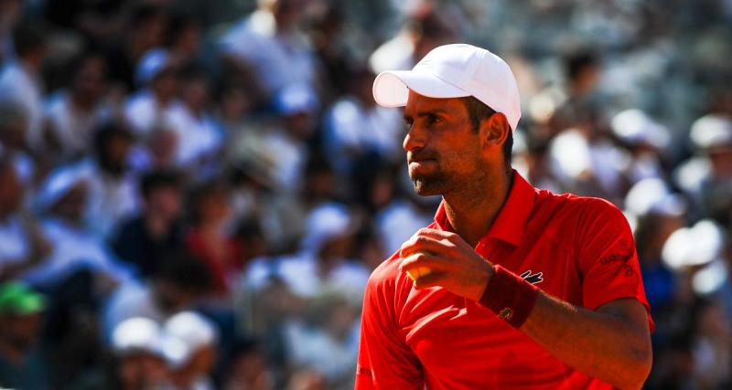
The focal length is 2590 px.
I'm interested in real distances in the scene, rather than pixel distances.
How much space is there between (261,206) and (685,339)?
3226 mm

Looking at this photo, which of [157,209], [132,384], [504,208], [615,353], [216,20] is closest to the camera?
[615,353]

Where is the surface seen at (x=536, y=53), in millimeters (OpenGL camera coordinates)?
(1904, 1582, -28859)

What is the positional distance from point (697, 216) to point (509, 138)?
15527mm

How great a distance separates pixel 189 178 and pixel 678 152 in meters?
9.01

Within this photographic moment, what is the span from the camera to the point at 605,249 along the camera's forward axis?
645cm

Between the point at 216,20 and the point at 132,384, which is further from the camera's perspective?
the point at 216,20

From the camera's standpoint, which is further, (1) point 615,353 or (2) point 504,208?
(2) point 504,208

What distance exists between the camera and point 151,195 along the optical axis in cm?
1622

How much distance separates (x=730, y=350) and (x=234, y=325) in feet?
16.3

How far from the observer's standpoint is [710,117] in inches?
1003

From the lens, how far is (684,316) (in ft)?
63.1

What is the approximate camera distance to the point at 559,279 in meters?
6.59

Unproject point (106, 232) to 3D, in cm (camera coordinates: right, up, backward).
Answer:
(-165, -24, -1647)

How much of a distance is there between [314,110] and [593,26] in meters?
10.3

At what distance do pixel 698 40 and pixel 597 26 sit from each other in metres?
1.52

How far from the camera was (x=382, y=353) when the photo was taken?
714 cm

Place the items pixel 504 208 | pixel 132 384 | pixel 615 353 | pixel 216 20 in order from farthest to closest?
pixel 216 20
pixel 132 384
pixel 504 208
pixel 615 353

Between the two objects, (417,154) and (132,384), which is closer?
(417,154)

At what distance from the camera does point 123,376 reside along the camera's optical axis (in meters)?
13.5

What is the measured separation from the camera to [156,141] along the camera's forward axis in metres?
18.0

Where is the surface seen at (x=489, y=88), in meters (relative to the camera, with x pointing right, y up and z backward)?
(0.32, 0.28, -6.74)

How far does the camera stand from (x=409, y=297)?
277 inches
